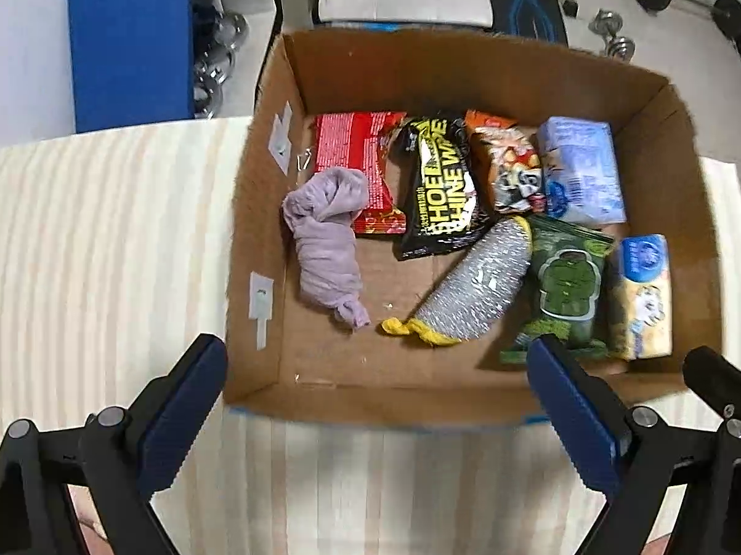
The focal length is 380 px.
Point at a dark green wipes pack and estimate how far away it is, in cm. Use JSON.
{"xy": [569, 255], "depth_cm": 27.4}
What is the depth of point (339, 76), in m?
0.296
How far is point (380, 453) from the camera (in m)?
0.283
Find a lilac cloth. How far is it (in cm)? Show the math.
Position in the image: (323, 208)
Edge pixels: (325, 170), (326, 306)
Size in the image = sqrt((326 - 325)**2 + (306 - 170)**2) = 136 px
Physical size ~ 10.3 cm
Depth = focal length * physical size / size in the image = 380 * 10.3 / 136 = 28.8 cm
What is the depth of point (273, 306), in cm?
27.9
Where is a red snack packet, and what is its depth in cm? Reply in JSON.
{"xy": [347, 138], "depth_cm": 32.0}
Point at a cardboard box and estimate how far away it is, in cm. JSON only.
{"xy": [295, 367], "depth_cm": 29.6}
